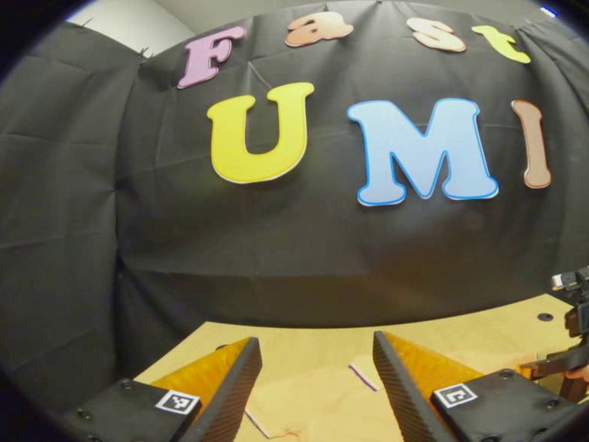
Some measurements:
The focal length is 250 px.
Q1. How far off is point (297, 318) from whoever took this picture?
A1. 643 millimetres

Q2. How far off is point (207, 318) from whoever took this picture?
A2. 713 millimetres

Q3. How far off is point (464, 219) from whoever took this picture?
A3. 522 millimetres

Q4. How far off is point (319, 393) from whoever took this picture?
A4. 343 millimetres

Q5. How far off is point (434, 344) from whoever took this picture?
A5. 432 millimetres

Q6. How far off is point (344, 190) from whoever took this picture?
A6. 613 millimetres

